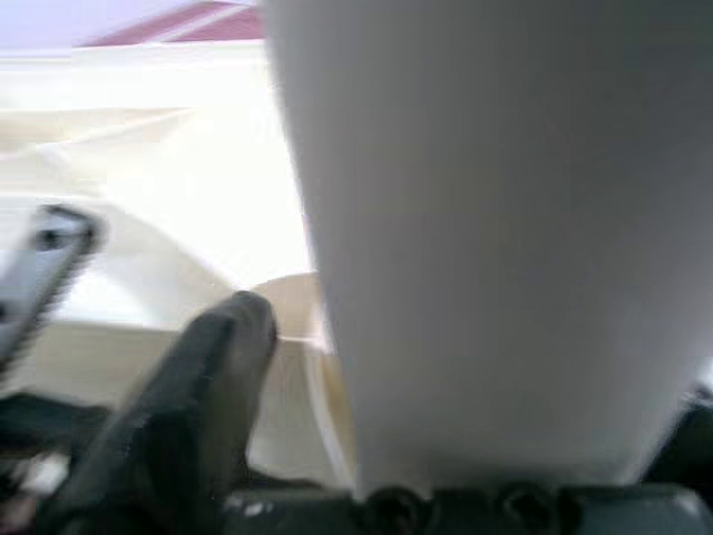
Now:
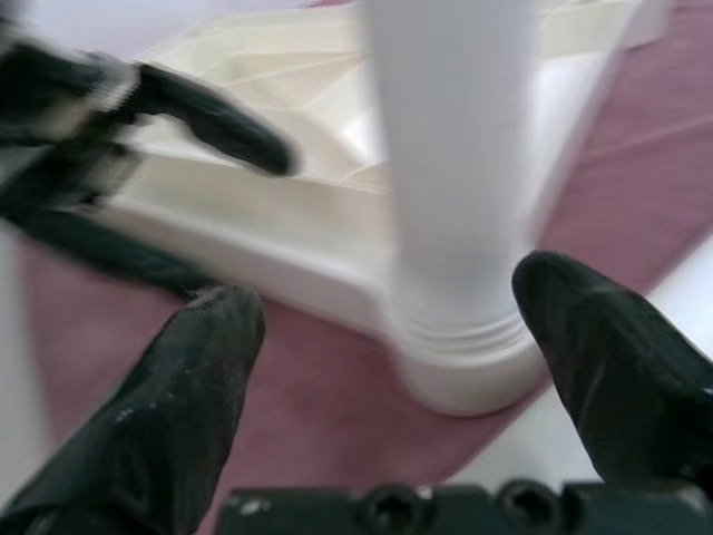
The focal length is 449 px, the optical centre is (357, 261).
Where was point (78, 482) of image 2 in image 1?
on the gripper
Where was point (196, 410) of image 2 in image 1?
on the gripper
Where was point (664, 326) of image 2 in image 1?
on the gripper
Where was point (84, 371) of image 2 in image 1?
out of view
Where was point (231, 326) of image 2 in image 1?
on the gripper
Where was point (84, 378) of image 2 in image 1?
out of view
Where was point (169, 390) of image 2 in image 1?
on the gripper
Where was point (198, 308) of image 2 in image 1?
on the gripper
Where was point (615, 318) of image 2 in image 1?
on the gripper
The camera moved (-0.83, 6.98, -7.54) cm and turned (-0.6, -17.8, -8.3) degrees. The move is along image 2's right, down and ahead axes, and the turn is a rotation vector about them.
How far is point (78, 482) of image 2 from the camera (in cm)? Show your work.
Match in image 1: it moves with the camera, so can't triangulate
Depth: about 5.8 cm
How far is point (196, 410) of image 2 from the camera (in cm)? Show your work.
Match in image 1: it moves with the camera, so can't triangulate
Depth: about 6.7 cm
